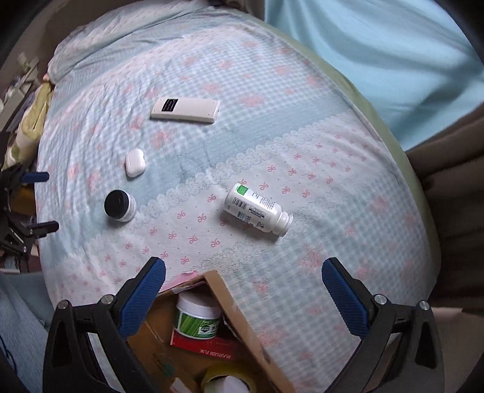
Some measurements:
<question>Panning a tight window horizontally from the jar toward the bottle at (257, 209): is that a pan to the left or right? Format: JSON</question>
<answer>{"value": "right"}</answer>
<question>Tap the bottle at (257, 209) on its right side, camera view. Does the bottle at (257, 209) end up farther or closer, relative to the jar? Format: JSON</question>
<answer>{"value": "closer"}</answer>
